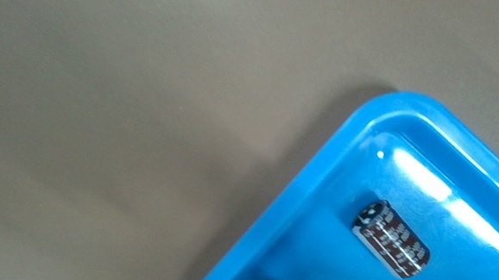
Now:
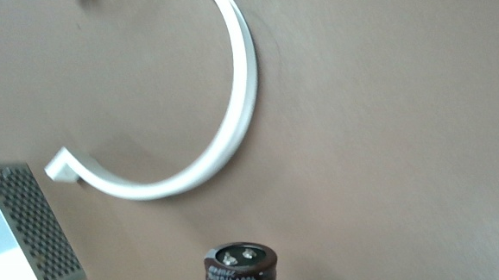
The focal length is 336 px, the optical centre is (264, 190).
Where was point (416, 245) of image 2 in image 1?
out of view
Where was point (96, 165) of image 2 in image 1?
out of view
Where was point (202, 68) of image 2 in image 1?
out of view
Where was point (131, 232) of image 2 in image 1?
out of view
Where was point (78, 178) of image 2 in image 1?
out of view
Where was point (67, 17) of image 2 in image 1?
out of view
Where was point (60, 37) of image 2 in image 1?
out of view
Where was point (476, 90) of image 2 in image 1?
out of view
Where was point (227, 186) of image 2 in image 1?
out of view
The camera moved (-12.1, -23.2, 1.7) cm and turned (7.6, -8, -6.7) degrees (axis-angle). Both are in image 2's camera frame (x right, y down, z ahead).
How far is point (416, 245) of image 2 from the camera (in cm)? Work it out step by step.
Match in image 1: out of view, so can't triangulate
Depth by eye: about 20.8 cm
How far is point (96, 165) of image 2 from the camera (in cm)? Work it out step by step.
Match in image 1: out of view, so can't triangulate
Depth by eye: about 25.1 cm
